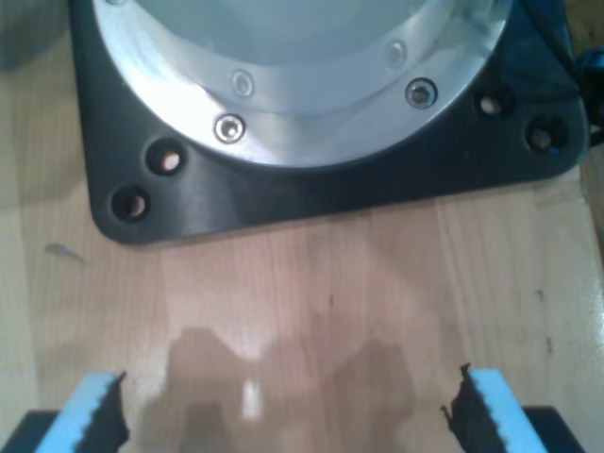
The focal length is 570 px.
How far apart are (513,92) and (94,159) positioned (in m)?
0.122

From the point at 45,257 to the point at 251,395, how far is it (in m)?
0.076

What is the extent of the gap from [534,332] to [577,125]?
0.059 meters

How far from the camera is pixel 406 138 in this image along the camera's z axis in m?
0.153

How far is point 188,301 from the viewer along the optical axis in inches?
6.84

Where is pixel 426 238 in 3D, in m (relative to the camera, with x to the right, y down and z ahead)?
(0.036, 0.002, 0.169)

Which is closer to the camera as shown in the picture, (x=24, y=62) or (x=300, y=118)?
(x=300, y=118)

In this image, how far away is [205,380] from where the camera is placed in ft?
0.561

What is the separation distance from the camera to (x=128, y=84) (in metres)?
0.161

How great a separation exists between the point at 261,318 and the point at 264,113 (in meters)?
0.063

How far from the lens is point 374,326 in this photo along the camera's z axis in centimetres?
16.8

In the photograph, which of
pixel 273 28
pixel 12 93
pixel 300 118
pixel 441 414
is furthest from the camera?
pixel 12 93

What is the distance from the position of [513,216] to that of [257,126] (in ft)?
0.257

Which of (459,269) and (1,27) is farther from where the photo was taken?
(1,27)

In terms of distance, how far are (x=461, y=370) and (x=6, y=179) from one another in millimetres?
150

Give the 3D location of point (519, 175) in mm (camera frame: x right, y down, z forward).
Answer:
(61, -16, 163)

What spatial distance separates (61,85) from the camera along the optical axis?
0.184 metres

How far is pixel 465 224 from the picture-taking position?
169mm

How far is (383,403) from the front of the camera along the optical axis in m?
0.166

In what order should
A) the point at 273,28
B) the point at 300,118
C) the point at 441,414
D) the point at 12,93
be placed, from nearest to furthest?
the point at 273,28 < the point at 300,118 < the point at 441,414 < the point at 12,93

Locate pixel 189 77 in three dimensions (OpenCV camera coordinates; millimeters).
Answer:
(-29, -39, 148)

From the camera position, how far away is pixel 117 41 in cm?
16.3

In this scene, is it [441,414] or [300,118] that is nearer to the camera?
[300,118]
